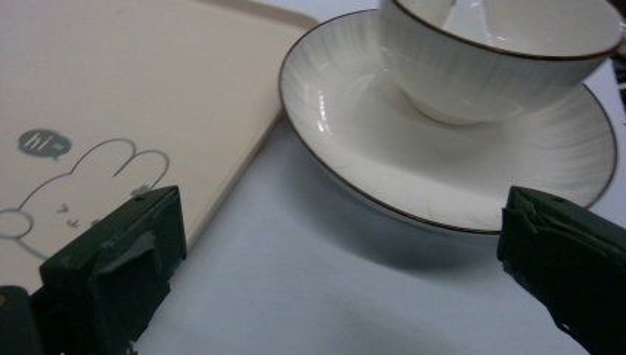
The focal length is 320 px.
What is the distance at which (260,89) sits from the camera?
0.216 m

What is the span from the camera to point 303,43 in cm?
20.1

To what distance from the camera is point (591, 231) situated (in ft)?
0.211

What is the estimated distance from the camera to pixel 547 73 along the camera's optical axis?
0.131 meters

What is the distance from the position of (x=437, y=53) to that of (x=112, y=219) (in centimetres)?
13.6

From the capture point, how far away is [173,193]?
0.081 m

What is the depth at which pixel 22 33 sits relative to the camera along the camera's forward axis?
0.791 ft

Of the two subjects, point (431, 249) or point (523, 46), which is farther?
point (523, 46)

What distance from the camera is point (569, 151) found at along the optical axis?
0.579 feet

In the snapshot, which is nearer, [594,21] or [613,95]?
[594,21]

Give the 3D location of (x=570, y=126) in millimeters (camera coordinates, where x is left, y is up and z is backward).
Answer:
(-150, 29, -184)

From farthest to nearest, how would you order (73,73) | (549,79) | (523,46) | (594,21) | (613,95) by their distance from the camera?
1. (613,95)
2. (73,73)
3. (523,46)
4. (594,21)
5. (549,79)

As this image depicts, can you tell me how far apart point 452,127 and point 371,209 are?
0.256ft

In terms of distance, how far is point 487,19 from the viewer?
0.198 metres

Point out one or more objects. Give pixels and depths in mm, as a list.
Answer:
- rabbit drawing (89, 184): 166 mm

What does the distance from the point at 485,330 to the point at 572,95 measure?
0.493ft

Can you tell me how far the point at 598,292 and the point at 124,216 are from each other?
0.097 m

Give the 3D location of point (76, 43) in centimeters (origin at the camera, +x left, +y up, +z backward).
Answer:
(17.6, 9.9, -23.7)
